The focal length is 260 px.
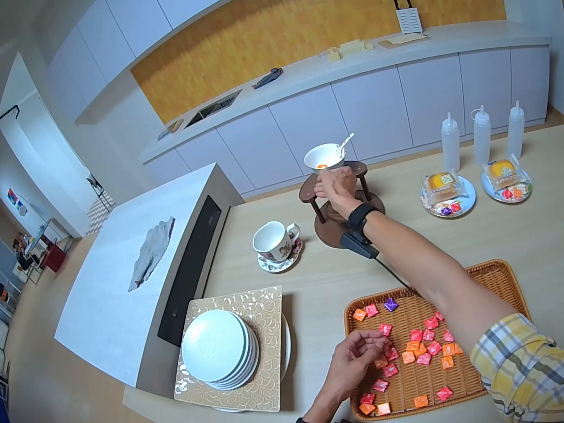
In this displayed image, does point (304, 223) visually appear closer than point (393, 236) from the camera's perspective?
No

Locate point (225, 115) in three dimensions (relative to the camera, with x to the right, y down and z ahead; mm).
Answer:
(-449, -733, 1915)

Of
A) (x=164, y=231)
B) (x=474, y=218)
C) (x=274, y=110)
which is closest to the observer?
(x=474, y=218)

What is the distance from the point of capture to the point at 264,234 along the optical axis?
2.235ft

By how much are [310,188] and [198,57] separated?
2.154m

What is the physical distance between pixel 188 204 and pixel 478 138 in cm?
89.2

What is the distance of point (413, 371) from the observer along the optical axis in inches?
14.54

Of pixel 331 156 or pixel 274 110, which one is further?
pixel 274 110

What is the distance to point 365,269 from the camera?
561 millimetres

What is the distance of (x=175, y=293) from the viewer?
0.644 meters

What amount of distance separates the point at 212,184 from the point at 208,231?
0.589 feet

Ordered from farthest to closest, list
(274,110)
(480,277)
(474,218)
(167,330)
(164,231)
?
(274,110), (164,231), (167,330), (474,218), (480,277)

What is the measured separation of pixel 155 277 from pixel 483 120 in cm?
96.8

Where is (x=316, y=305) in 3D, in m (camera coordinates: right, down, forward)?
(0.074, 0.214, 0.566)

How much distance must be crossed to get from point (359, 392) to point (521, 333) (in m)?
0.325

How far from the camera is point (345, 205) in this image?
44.9 cm

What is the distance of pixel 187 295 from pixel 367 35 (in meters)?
2.169

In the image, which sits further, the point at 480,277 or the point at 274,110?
the point at 274,110

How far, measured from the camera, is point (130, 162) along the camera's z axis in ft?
8.681

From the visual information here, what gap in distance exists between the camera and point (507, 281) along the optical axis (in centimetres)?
36.4

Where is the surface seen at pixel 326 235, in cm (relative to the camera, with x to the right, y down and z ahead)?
(11.8, 6.4, 69.1)

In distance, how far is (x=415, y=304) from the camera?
0.453 metres

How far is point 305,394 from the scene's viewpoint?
436 mm
